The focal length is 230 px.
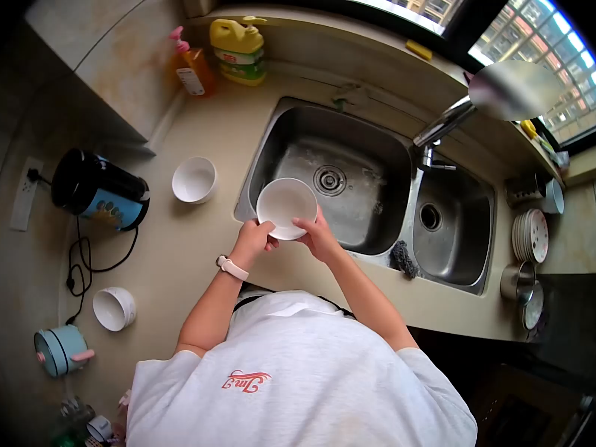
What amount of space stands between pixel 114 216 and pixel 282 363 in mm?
492

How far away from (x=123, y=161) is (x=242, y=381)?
778mm

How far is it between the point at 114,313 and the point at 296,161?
0.718 m

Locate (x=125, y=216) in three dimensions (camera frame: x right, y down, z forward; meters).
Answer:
(-0.427, -0.026, 0.447)

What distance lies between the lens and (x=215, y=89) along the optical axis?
1.843 feet

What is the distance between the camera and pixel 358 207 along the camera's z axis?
745 millimetres

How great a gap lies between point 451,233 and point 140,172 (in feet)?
3.713

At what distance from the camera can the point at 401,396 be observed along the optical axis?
17.3cm

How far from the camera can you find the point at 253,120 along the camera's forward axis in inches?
22.73

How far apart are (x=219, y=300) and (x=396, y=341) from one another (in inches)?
12.14

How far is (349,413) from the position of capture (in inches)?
6.00

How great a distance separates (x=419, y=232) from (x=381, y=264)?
0.330 meters

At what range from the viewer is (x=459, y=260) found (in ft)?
2.396

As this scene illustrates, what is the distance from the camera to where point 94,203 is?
1.091 ft

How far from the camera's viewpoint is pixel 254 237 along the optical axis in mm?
388

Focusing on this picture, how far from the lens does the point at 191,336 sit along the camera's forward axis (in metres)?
0.302

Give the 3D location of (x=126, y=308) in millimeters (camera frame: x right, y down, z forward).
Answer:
(-422, 201, 414)

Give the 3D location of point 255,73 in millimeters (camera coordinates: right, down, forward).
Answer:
(-112, -417, 523)
